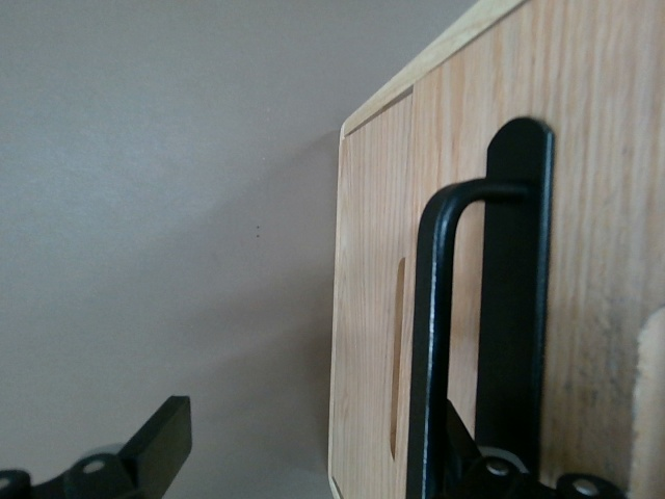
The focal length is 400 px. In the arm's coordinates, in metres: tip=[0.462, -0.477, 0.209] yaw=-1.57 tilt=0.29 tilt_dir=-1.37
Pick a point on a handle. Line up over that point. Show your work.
Handle: pixel (435, 342)
Going straight down, the gripper lands at: (257, 291)
Error right in the picture ≈ 0.027 m
Error up in the picture ≈ 0.032 m, ignoring height (the point only appears below the landing spot because of the viewpoint)
Picture right, in the arm's axes = (cos(yaw), sin(yaw)) = (cos(-1.57), sin(-1.57)) = (0.001, -1.000)
Picture up, in the arm's axes = (-sin(yaw), cos(yaw)) = (1.000, 0.001)
Move = error right * picture right + error up * picture up = 0.027 * (0.001, -1.000) + 0.032 * (1.000, 0.001) = (0.032, -0.027) m
Goal = tip + move = (0.462, -0.477) + (0.032, -0.027) = (0.494, -0.504) m
Length of the move = sqrt(0.032^2 + (-0.027)^2) = 0.042 m
Lined up to begin with (within 0.02 m)? 0.042 >= 0.02, so no
